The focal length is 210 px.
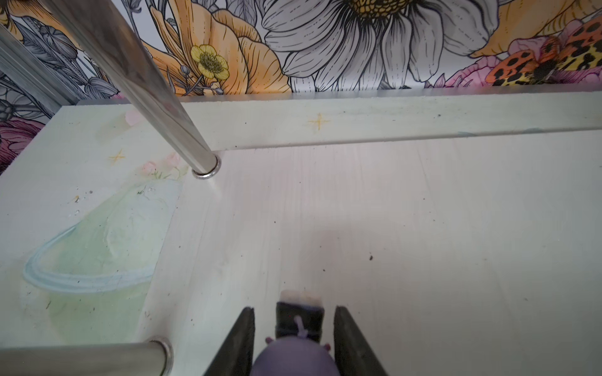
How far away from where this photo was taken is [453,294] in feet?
0.472

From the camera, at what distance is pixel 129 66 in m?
0.132

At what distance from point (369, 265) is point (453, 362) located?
0.223ft

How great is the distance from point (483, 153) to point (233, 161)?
23.9 cm

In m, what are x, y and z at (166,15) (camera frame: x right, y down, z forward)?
(-0.192, -0.257, 0.316)

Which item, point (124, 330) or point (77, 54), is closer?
point (124, 330)

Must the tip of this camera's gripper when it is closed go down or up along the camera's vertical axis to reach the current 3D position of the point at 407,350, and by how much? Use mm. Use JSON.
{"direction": "down", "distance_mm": 39}

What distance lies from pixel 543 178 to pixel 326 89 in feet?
1.021

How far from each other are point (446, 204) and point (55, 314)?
16.27 inches

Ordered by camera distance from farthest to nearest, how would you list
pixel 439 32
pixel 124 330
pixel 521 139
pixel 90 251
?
pixel 439 32 > pixel 90 251 > pixel 124 330 > pixel 521 139

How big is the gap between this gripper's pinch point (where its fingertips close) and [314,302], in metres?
0.062

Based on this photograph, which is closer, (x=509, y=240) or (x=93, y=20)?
(x=93, y=20)

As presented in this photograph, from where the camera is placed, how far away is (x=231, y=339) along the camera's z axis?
74 mm

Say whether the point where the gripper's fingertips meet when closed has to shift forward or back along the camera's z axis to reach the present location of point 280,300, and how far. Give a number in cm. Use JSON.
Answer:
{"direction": "forward", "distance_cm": 6.0}

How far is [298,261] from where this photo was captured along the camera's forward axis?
166 mm

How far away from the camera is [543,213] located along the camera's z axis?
0.533ft

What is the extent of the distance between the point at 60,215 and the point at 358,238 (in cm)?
40.4

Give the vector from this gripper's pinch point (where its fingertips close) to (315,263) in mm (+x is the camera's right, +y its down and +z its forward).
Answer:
(17, -3, 69)

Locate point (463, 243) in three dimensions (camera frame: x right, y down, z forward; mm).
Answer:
(127, 32, 159)

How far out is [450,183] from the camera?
0.599ft

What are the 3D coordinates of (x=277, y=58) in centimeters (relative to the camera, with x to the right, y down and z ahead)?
(-2.9, -21.7, 34.9)

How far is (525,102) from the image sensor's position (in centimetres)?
30.3

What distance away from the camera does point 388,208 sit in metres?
0.178

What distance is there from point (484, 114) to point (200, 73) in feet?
1.520

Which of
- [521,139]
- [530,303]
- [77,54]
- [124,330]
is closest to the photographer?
[530,303]

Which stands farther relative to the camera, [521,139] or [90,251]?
[90,251]

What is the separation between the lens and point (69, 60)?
0.395 meters
